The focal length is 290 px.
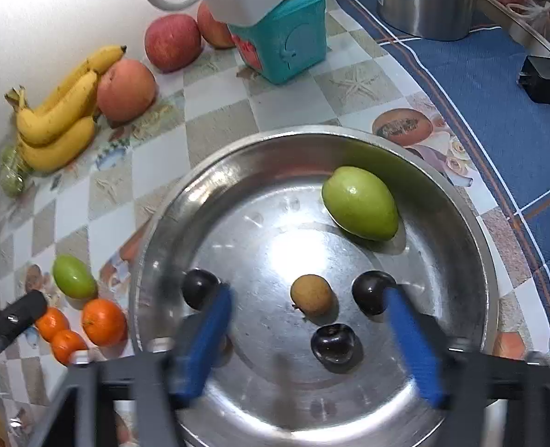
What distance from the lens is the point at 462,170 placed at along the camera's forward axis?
18.0 cm

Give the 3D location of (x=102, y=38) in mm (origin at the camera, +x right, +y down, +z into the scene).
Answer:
(-257, -256, 286)

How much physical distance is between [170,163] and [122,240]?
8.3 centimetres

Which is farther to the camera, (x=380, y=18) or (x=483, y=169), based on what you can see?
(x=380, y=18)

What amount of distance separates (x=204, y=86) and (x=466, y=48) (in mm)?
301

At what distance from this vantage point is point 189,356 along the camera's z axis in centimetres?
7.3

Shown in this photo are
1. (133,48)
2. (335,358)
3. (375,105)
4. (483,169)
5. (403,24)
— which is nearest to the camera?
(335,358)

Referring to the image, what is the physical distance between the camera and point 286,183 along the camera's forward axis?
0.207 metres

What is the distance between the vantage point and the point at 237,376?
0.173 m

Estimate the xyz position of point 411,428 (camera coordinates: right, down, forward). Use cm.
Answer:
(7.4, 12.1, 11.8)

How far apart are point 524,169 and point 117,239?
14.37 inches

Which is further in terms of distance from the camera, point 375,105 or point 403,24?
point 403,24

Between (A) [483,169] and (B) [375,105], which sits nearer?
(A) [483,169]

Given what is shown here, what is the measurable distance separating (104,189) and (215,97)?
150 mm

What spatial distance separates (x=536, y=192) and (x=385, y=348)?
17.8 cm

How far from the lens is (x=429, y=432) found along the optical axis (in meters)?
0.106

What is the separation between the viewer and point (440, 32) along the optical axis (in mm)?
225

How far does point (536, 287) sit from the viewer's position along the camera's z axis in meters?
0.136

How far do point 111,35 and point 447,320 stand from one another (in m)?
0.494

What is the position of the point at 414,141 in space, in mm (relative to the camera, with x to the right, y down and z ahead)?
(108, -65, 198)

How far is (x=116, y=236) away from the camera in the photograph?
0.773 feet

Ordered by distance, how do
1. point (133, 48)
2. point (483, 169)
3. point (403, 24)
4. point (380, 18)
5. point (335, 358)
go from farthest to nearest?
1. point (133, 48)
2. point (380, 18)
3. point (403, 24)
4. point (483, 169)
5. point (335, 358)

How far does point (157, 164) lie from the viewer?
0.817ft
